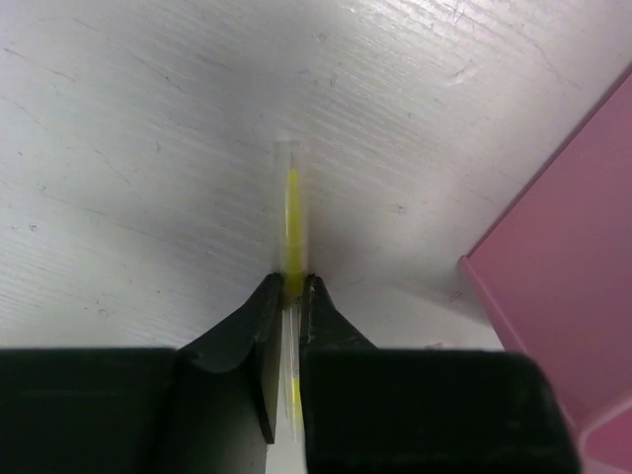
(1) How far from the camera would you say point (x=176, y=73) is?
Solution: 4.4 in
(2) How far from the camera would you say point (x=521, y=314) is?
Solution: 4.4 in
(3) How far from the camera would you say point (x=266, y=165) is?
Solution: 5.0 in
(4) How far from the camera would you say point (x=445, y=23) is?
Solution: 4.2 in
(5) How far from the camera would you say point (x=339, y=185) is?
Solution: 5.1 in
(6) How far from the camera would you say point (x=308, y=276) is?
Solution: 5.5 in
